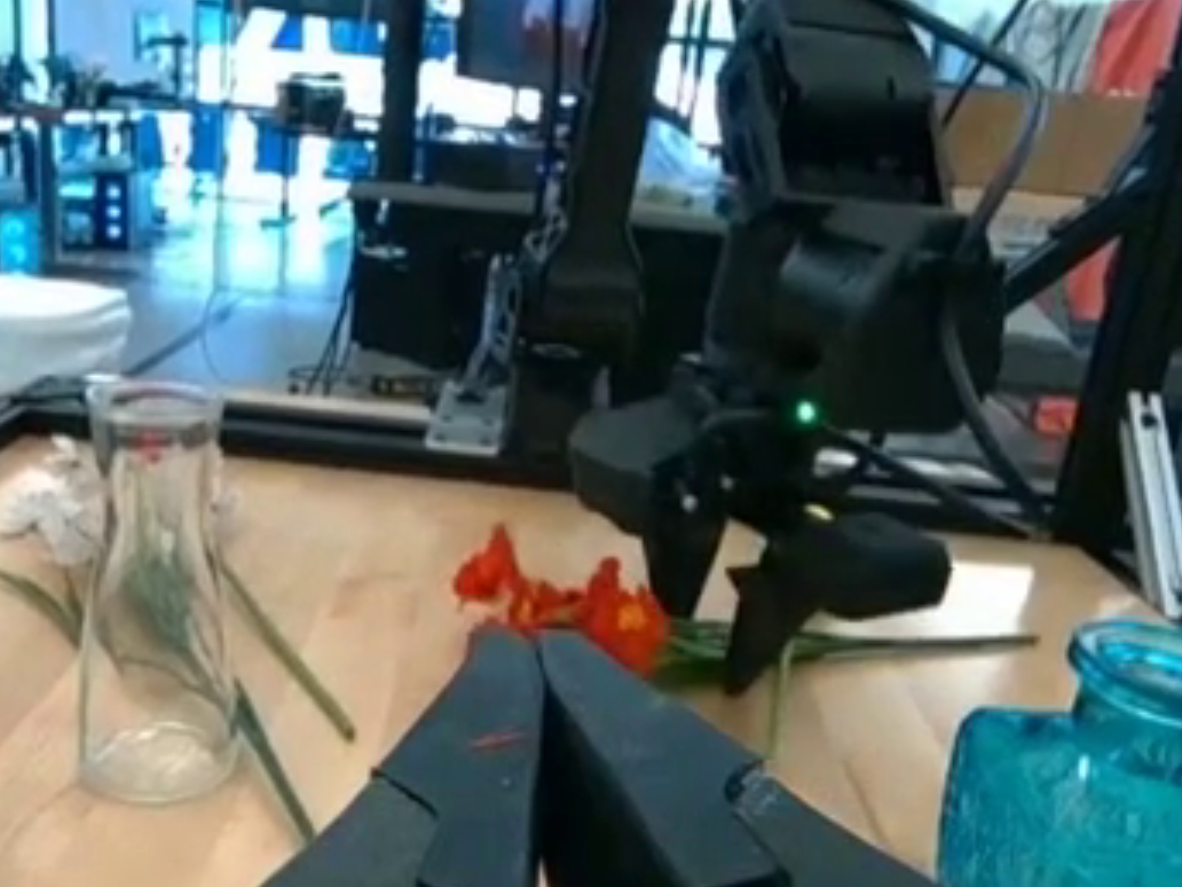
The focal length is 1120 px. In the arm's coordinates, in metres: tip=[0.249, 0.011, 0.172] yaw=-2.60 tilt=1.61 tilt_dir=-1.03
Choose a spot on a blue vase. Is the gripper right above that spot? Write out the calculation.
Blue vase: at (1128, 792)
Spot straight below the gripper: below the image
Error right in the image ≈ 0.161 m
Error up in the image ≈ 0.132 m
Image right, in the arm's axes = (cos(yaw), sin(yaw)) = (cos(-2.60), sin(-2.60)) = (-0.857, -0.516)
Image up, in the arm's axes = (-sin(yaw), cos(yaw)) = (0.516, -0.857)
Move = error right × image right + error up × image up = 0.161 × (-0.857, -0.516) + 0.132 × (0.516, -0.857) = (-0.070, -0.196) m
Goal = tip + move = (0.249, 0.011) + (-0.070, -0.196) = (0.179, -0.185) m
Distance to move = √((-0.070)² + (-0.196)²) = 0.208 m
Lined up (within 0.02 m)? 0.208 ≥ 0.02, so no
